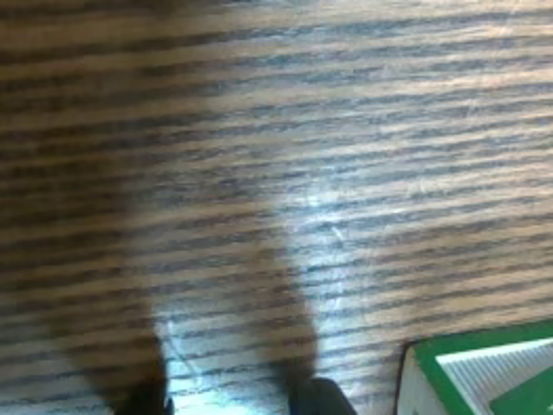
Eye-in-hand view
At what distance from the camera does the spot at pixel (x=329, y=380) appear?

It's 9.6 cm away.

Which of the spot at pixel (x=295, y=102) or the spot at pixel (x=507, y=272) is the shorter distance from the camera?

The spot at pixel (x=295, y=102) is in front.

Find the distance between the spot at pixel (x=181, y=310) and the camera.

Roughly 9.0 cm.

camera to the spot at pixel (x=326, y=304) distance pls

It's 9.5 cm away.

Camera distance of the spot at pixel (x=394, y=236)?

It's roughly 9.2 cm from the lens.

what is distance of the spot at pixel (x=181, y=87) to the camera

It's roughly 7.5 cm from the lens.

